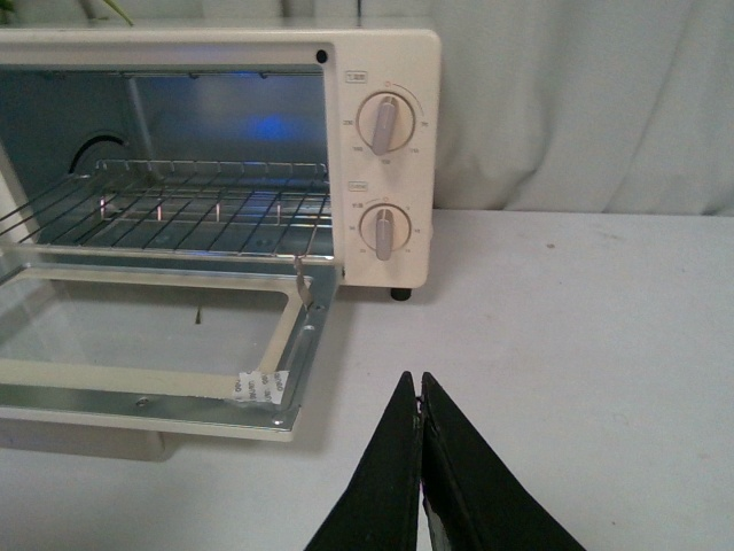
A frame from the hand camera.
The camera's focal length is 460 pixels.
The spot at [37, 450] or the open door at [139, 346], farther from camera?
The open door at [139, 346].
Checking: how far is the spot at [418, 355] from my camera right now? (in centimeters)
Approximately 33.9cm.
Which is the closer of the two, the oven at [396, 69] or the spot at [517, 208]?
The oven at [396, 69].
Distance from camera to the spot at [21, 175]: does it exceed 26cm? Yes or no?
Yes.
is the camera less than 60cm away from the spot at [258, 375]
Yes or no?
Yes.
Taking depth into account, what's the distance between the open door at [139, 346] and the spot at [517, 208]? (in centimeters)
Approximately 43.6cm.
